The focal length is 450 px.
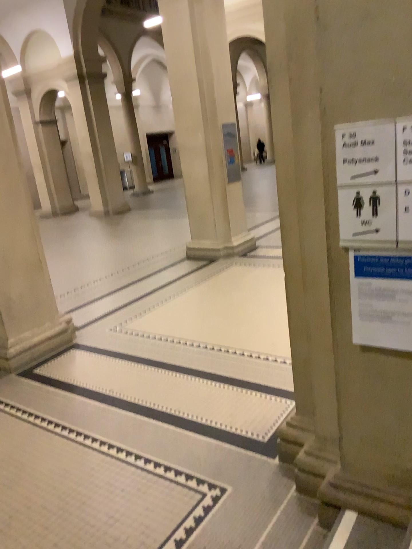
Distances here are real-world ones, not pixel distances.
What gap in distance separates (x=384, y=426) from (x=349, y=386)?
213 mm

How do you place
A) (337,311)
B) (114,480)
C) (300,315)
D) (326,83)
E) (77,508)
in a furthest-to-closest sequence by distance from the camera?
(114,480), (77,508), (300,315), (337,311), (326,83)

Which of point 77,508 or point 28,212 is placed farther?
point 28,212

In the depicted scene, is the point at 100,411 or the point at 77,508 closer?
the point at 77,508

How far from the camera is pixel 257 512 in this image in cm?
227

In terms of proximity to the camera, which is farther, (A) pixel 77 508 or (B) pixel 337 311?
(A) pixel 77 508

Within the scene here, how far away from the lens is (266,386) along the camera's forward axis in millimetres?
3293

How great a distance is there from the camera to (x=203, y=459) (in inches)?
105

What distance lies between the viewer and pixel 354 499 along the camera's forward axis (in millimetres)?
2043

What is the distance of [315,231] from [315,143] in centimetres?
38

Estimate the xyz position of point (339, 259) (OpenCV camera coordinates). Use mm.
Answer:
(546, -37, 1852)

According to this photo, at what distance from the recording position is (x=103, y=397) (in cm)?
339

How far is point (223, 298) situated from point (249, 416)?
1.92 meters

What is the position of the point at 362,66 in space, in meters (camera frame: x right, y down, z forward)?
(0.55, -0.71, 1.59)

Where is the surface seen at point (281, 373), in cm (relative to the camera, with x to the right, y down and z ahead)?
(60, 83, 358)

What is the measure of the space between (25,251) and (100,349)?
1.20 meters

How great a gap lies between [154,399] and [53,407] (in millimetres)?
790

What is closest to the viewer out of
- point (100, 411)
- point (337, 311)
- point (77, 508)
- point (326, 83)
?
point (326, 83)

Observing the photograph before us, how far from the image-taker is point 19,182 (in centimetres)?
432

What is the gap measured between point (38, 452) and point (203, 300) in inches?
95.1

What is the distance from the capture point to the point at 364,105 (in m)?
1.62

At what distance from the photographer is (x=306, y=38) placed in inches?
67.6

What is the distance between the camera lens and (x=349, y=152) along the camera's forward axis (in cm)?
169
